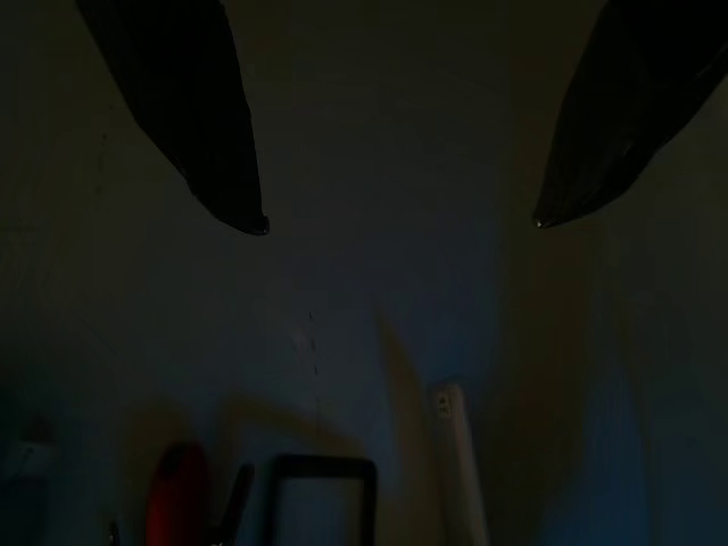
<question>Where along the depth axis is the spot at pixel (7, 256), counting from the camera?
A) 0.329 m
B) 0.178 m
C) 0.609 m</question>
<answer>B</answer>
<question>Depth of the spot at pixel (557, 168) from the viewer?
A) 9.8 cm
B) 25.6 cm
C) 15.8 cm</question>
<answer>A</answer>
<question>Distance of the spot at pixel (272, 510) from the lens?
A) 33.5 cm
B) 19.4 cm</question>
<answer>B</answer>
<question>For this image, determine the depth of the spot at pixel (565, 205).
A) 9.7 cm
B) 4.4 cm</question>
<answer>A</answer>
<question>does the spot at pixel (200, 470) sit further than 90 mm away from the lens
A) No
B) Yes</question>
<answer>B</answer>
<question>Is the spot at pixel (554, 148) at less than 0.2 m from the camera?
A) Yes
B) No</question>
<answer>A</answer>
